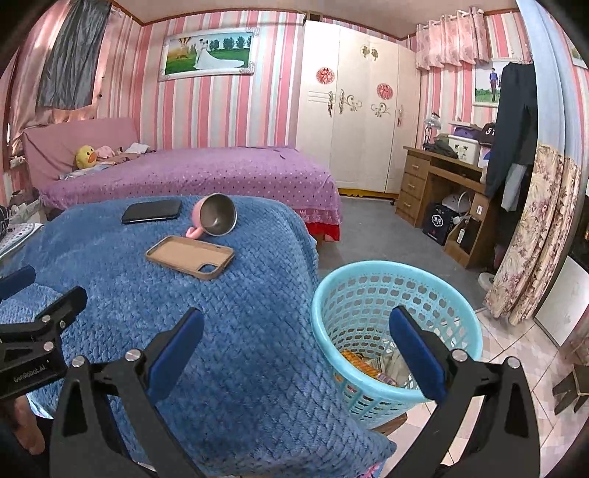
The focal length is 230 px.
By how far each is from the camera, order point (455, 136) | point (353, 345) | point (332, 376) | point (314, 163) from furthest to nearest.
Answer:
point (455, 136)
point (314, 163)
point (353, 345)
point (332, 376)

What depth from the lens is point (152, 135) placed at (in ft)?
8.096

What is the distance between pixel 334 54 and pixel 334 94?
0.528 meters

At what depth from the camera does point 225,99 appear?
8.076 ft

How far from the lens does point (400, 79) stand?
2.079m

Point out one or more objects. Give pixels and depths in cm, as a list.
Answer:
- light blue plastic basket [398,294]: 37.4 cm
- blue blanket [221,331]: 22.1 cm

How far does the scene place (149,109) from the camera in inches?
89.43

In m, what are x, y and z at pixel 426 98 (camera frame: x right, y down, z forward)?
(1.698, -1.842, 2.126)

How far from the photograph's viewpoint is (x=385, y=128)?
2359 millimetres

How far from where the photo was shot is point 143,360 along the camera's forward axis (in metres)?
0.060

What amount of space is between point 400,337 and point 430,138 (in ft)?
9.047

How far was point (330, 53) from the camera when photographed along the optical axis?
1.870 m

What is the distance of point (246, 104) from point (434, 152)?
7.634 ft

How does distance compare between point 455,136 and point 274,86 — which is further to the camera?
point 274,86

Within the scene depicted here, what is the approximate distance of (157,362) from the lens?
61mm

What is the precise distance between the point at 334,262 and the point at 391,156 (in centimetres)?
195.8

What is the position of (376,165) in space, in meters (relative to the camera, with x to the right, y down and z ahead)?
(1.006, -0.940, 2.562)

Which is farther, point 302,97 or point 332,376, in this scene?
point 302,97
